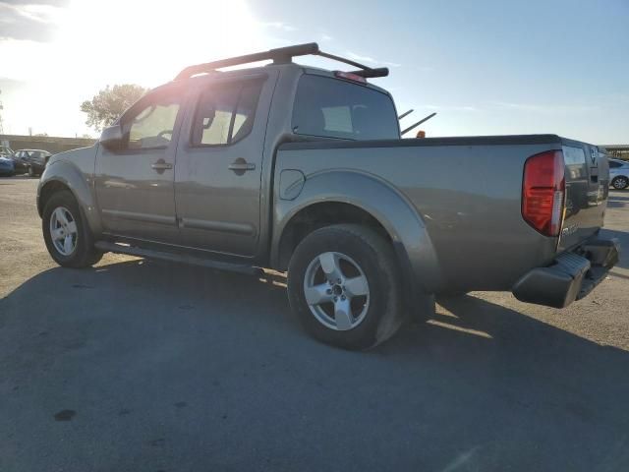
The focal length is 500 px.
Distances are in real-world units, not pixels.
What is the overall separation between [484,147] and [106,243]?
3811mm

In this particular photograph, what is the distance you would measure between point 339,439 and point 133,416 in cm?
101

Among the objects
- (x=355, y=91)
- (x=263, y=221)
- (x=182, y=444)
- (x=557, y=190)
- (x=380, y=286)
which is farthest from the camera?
(x=355, y=91)

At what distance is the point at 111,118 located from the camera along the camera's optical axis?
70.7m

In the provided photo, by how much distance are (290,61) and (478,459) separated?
312cm

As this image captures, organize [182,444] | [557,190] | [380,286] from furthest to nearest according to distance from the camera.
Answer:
[380,286] → [557,190] → [182,444]

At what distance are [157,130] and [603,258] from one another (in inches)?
150

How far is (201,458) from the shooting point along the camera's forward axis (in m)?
2.11

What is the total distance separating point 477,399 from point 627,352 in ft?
4.84

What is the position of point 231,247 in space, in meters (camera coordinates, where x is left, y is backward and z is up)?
(0.67, -4.04, -0.09)

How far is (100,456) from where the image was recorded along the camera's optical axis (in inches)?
82.7

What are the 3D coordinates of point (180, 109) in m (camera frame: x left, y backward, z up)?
(1.18, -4.38, 1.11)

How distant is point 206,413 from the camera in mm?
2477

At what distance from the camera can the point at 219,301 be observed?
174 inches

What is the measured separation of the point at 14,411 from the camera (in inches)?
96.0

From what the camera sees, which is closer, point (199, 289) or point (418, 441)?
point (418, 441)

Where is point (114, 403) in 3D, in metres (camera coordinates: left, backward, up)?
(1.02, -2.54, -0.86)

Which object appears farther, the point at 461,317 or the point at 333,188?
the point at 461,317

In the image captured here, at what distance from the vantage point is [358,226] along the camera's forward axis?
131 inches

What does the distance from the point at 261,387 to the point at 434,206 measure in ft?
4.72

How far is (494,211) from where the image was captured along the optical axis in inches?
109

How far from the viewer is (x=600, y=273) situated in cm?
336

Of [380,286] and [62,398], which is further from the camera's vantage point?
[380,286]
